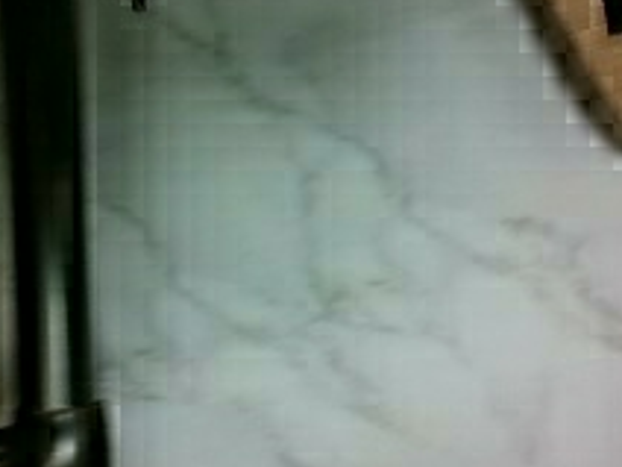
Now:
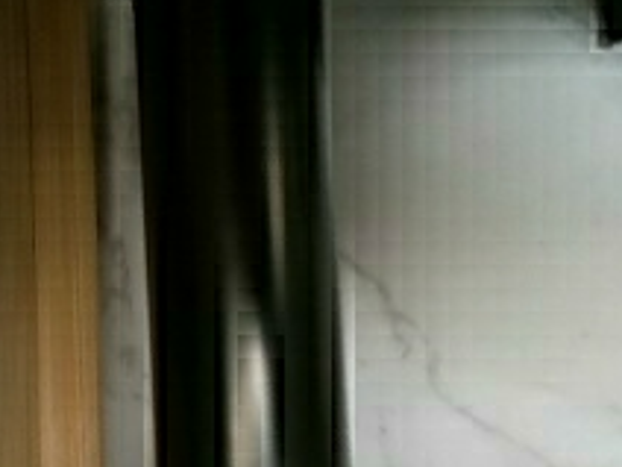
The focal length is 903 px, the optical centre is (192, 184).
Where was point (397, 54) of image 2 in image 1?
[157, 99]
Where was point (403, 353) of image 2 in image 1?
[154, 264]
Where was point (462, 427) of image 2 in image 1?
[185, 303]
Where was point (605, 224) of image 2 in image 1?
[261, 195]
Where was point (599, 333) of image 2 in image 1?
[256, 252]
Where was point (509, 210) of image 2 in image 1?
[213, 186]
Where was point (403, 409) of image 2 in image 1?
[155, 295]
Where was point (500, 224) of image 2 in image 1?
[208, 194]
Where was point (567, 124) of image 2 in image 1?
[244, 141]
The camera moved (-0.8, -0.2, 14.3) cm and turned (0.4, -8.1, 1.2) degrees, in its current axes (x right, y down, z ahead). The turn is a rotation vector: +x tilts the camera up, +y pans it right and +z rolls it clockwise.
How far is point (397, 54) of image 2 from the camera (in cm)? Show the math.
Same point in image 1: (157, 99)
Lens distortion: small
Corrected for the turn = (157, 99) rotated by (-0.4, 8.1, -1.2) degrees = (283, 104)
Shift in x = 283 - 397 = -114 px
Pixels from centre = 283 - 192 = 91 px
Depth = (focal length * move right - pixels from centre * move ahead) / shift = (903 * (-0.8) - 91 * 14.3) / (-114) = (-722.4 - 1301.3) / (-114) = -2023.7 / (-114) = 17.8 cm
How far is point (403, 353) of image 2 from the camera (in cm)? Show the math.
Same point in image 1: (154, 264)
Lens distortion: small
Corrected for the turn = (154, 264) rotated by (-0.4, 8.1, -1.2) degrees = (284, 270)
Shift in x = 284 - 403 = -119 px
Pixels from centre = 284 - 192 = 92 px
Depth = (focal length * move right - pixels from centre * move ahead) / shift = (903 * (-0.8) - 92 * 14.3) / (-119) = (-722.4 - 1315.6) / (-119) = -2038 / (-119) = 17.1 cm
